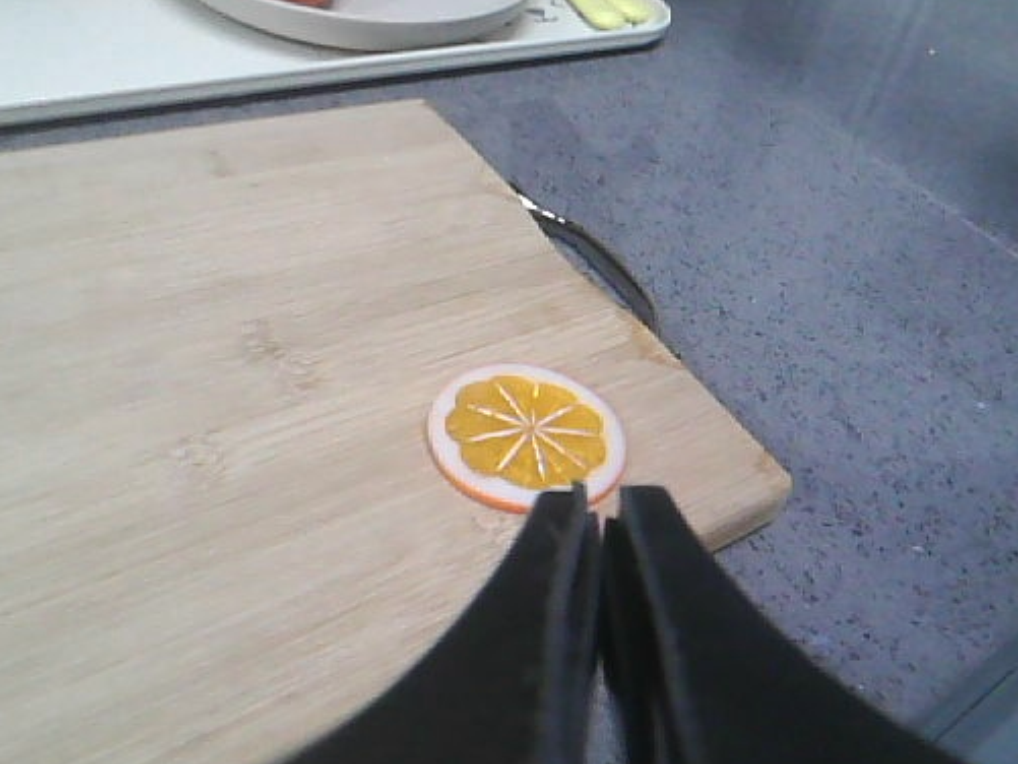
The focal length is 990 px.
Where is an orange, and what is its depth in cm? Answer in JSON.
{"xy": [515, 429], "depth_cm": 29.8}
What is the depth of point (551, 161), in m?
0.445
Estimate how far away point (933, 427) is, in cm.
36.2
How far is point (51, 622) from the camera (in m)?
0.229
